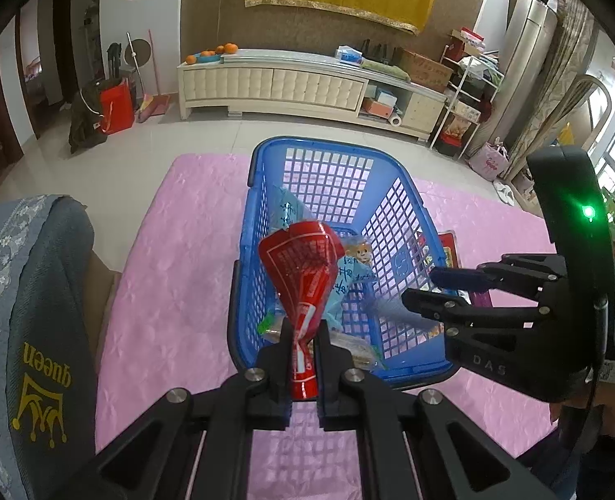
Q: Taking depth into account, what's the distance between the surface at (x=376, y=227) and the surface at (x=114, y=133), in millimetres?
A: around 1761 millimetres
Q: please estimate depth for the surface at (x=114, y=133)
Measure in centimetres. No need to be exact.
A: around 117 centimetres
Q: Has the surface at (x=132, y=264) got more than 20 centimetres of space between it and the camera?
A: yes
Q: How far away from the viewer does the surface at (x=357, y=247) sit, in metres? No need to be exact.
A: around 0.31 metres
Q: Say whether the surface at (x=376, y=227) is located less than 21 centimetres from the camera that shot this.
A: no
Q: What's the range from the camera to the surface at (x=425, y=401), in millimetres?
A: around 60 millimetres
